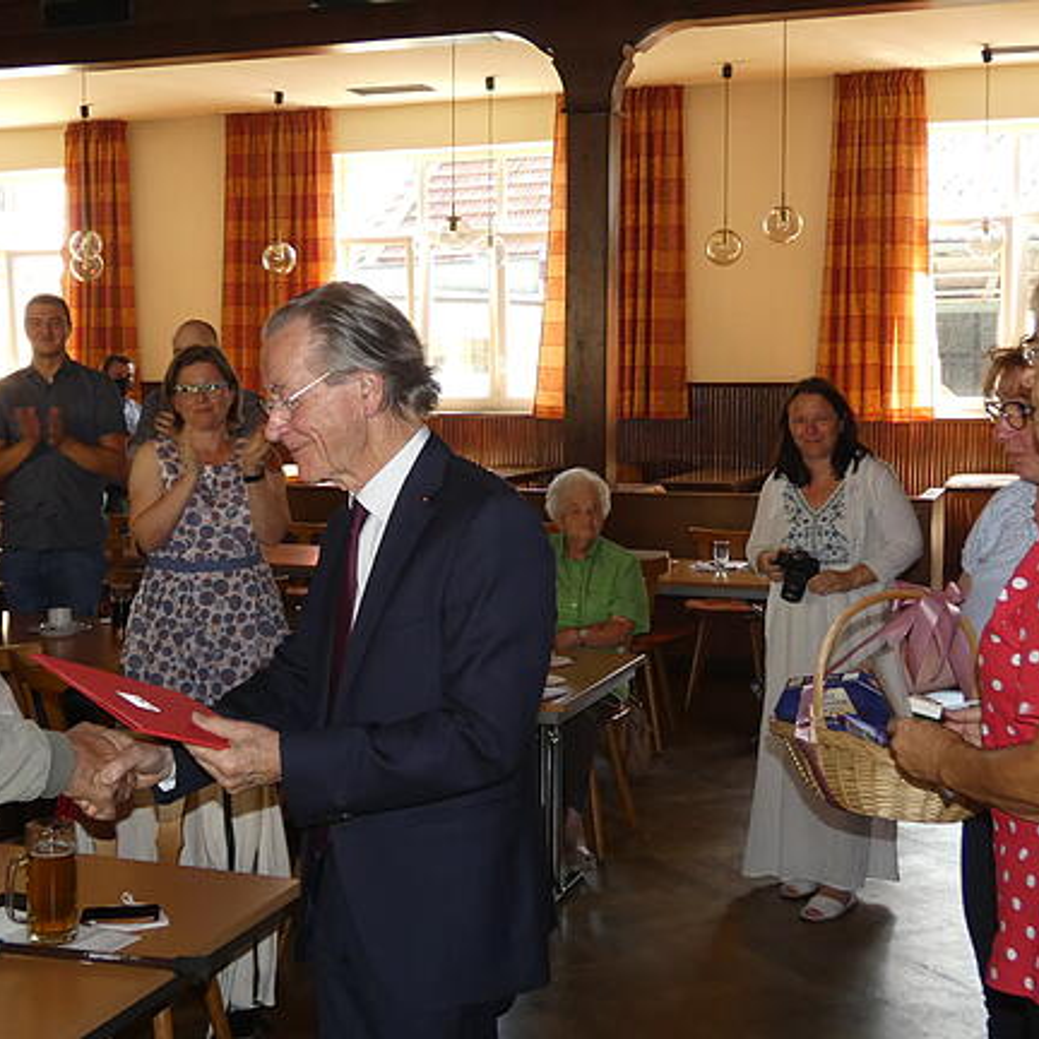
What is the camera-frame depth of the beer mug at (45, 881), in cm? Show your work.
Opposite edges: (48, 819), (50, 944)
True span parallel to the image plane ~ 19.3 cm
Span in pixels = sqrt((50 - 48)**2 + (944 - 819)**2) = 125 px
Focal length ~ 1770 px
Distance from the camera = focal length * true span / span in pixels = 1770 * 19.3 / 125 = 273.3 cm
